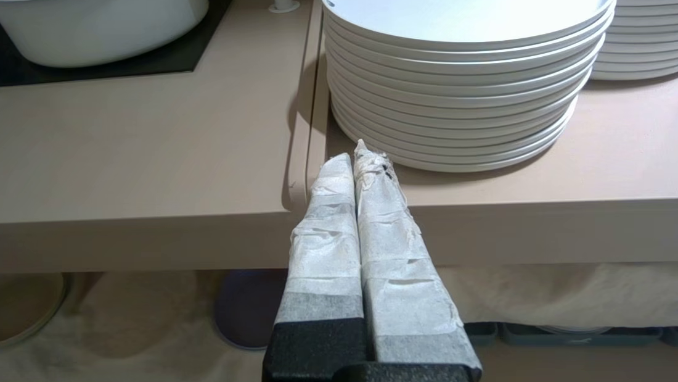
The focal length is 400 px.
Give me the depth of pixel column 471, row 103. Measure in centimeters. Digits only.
27.2
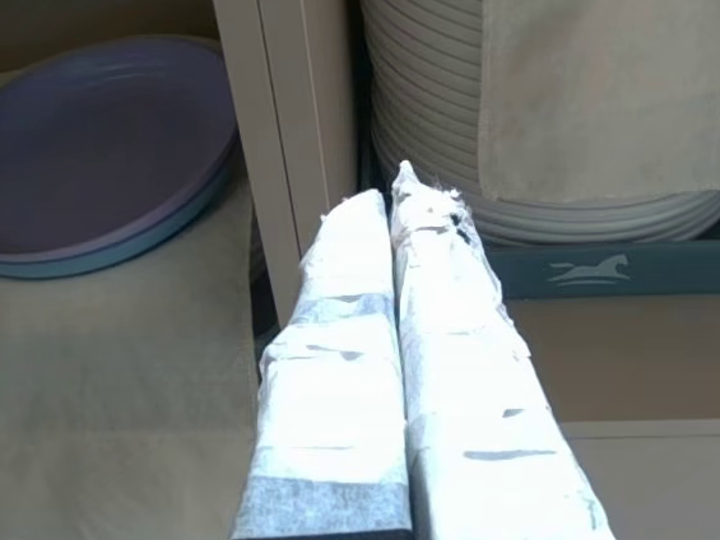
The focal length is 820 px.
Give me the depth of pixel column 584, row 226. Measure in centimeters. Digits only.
41.3
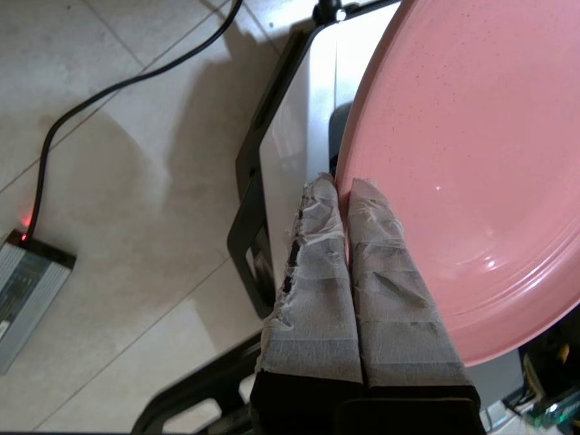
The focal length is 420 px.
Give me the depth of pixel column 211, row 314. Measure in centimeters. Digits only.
81.0
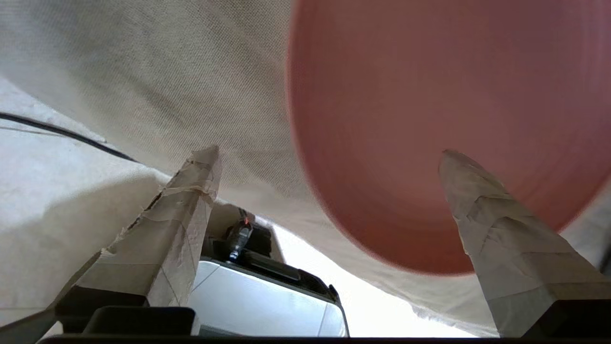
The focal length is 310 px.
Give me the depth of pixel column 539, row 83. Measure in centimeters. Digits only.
15.6
